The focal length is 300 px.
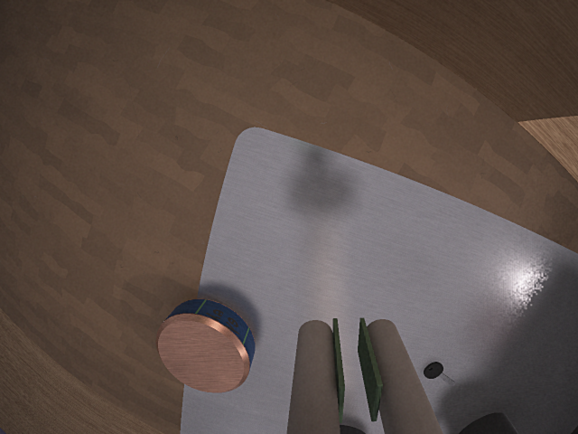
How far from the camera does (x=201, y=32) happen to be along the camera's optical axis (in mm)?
205

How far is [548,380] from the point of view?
24.3 cm

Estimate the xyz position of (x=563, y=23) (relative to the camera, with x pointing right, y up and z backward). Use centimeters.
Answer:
(39.8, 29.5, -24.1)

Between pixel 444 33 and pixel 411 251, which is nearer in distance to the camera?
pixel 411 251

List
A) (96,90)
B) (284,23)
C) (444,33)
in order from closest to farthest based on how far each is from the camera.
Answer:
(284,23) → (96,90) → (444,33)

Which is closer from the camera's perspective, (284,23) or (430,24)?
(284,23)

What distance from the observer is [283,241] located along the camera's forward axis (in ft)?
0.762

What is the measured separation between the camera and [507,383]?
0.807 feet

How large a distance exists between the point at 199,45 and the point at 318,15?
9.7 centimetres

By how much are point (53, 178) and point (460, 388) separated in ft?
1.581

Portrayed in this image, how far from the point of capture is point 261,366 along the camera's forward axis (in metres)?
0.259

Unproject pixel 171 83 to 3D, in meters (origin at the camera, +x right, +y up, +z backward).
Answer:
(-0.098, 0.107, -0.215)

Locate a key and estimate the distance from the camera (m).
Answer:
(437, 372), 0.244 m

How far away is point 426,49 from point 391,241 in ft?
2.089

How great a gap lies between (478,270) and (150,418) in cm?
41.2

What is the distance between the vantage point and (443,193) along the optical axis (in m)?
0.213

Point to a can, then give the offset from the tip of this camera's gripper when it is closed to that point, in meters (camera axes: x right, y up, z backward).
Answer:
(206, 345), offset (-0.087, -0.062, -0.125)

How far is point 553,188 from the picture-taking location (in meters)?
0.201

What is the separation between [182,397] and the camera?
28.0 cm
